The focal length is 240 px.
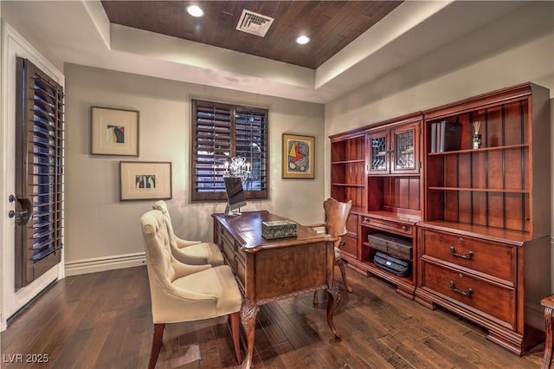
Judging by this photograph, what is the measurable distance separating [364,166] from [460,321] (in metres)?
1.99

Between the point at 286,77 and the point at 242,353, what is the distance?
3.53m

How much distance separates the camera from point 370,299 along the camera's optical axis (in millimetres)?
2570

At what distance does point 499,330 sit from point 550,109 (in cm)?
181

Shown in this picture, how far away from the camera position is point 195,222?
374cm

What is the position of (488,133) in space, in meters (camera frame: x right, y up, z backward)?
(2.06, 0.49, -2.34)

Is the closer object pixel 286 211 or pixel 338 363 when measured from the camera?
pixel 338 363

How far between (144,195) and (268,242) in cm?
252

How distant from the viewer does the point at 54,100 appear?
2.71 metres

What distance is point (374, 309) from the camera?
7.76 feet

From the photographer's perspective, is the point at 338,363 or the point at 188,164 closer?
the point at 338,363

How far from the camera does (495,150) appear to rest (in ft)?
7.43

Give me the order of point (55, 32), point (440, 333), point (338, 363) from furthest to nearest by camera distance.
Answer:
1. point (55, 32)
2. point (440, 333)
3. point (338, 363)

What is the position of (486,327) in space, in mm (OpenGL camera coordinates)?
(1700, -1165, -1958)

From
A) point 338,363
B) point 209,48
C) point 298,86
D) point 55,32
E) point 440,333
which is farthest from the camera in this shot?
point 298,86

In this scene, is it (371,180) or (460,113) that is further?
(371,180)

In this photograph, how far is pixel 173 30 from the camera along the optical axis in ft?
9.57

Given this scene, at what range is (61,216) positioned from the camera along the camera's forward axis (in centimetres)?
291

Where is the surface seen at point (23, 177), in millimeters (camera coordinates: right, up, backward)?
(-2302, 67, -2189)

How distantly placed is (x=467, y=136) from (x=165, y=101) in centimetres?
384

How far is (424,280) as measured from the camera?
2.48 metres

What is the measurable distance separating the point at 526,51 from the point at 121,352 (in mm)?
4078

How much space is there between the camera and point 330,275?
188 cm
